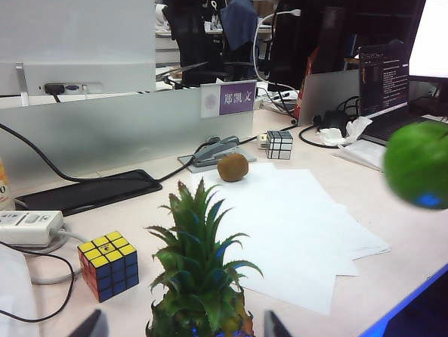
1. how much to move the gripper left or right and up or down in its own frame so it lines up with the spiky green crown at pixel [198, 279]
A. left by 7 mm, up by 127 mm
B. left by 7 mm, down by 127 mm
B. left by 7 mm, down by 127 mm
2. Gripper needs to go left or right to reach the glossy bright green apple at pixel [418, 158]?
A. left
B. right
B. right
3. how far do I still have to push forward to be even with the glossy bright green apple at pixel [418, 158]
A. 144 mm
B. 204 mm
B. 204 mm
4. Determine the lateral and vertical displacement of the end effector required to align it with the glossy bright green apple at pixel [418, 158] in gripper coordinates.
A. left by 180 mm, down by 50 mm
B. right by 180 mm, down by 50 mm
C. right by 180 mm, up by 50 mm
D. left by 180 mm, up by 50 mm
B. right by 180 mm, down by 50 mm
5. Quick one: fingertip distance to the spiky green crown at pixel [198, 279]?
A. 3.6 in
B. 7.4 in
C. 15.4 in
B. 7.4 in
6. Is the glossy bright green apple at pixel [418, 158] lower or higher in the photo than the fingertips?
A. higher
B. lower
A. higher
